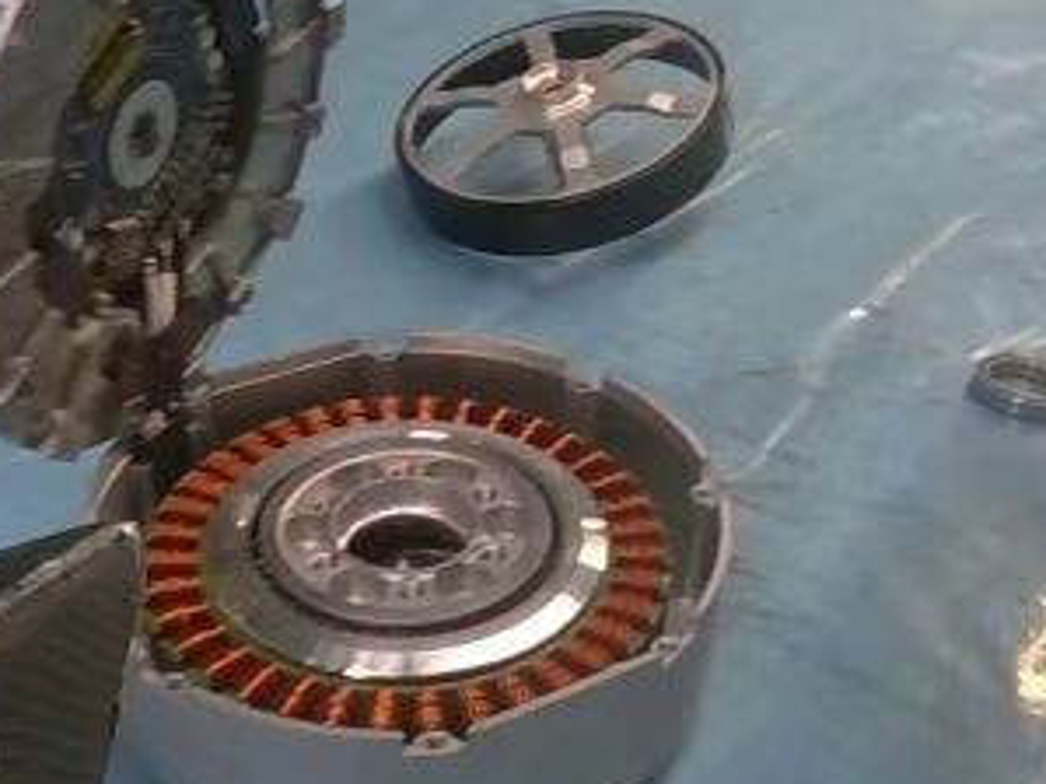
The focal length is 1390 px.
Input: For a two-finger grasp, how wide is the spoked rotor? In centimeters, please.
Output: 8.0 centimeters
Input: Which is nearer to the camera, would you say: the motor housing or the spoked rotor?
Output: the motor housing
